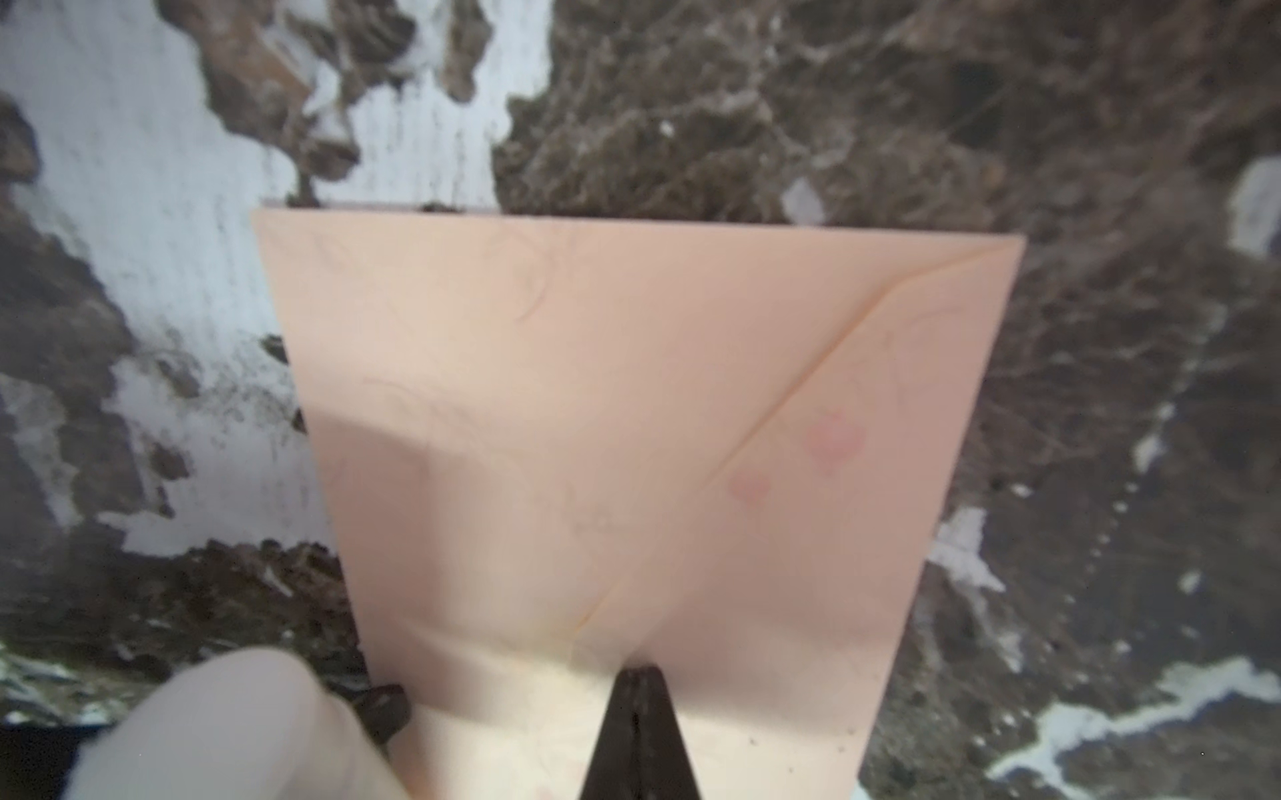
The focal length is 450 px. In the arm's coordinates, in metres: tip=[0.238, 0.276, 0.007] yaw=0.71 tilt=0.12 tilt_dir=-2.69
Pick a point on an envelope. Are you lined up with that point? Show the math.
Envelope: at (638, 426)
Where the gripper would land: (631, 657)
Offset right in the image ≈ 0.001 m
Offset up in the image ≈ 0.050 m
Image right, in the arm's axes = (cos(yaw), sin(yaw)) = (cos(0.71), sin(0.71)) = (0.758, 0.652)
Image up, in the arm's axes = (-sin(yaw), cos(yaw)) = (-0.652, 0.758)
Move = offset right × image right + offset up × image up = 0.001 × (0.758, 0.652) + 0.050 × (-0.652, 0.758) = (-0.032, 0.039) m
Target = tip + move = (0.238, 0.276) + (-0.032, 0.039) = (0.206, 0.315) m
Distance to move = √((-0.032)² + 0.039²) = 0.050 m
Lined up (within 0.02 m)? 0.050 ≥ 0.02, so no
